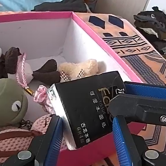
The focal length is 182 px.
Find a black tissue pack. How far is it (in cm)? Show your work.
Location: (88, 111)
Opposite edges: (82, 77), (102, 136)
Apparent size = √((102 − 82)² + (136 − 77)²) = 62 px
Real size ≈ 4.3 cm
Depth = focal length × real size / apparent size = 182 × 4.3 / 62 = 12.6 cm
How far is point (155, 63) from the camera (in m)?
0.476
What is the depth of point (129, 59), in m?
0.449
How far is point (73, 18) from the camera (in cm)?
32.2
